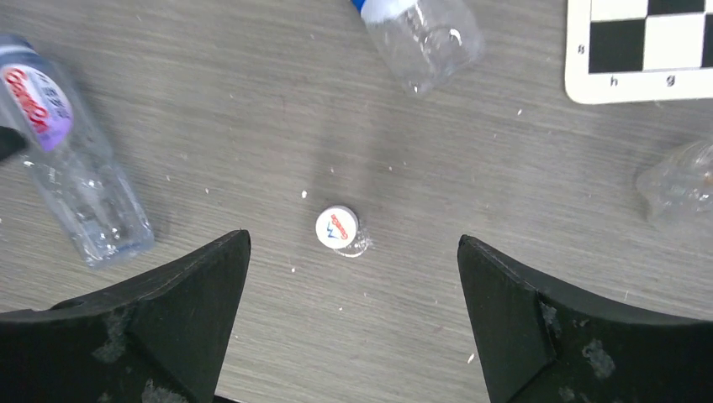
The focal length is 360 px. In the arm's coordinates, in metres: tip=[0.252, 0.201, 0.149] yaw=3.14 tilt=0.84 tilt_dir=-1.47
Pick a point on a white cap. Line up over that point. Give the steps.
White cap: pixel (336, 227)
Going straight down, the gripper lands at: (374, 215)
Offset right in the picture ≈ -0.028 m
Offset up in the picture ≈ -0.008 m
Picture right, in the arm's axes = (cos(yaw), sin(yaw)) = (cos(3.14), sin(3.14)) = (-1.000, 0.002)
Picture up, in the arm's axes = (-sin(yaw), cos(yaw)) = (-0.002, -1.000)
Move = offset right × picture right + offset up × picture up = -0.028 × (-1.000, 0.002) + (-0.008) × (-0.002, -1.000) = (0.028, 0.008) m
New position = tip + move = (0.252, 0.201) + (0.028, 0.008) = (0.280, 0.209) m
Length of the move = √(0.028² + 0.008²) = 0.029 m
Lined up before the move (within 0.02 m)? 0.029 ≥ 0.02, so no
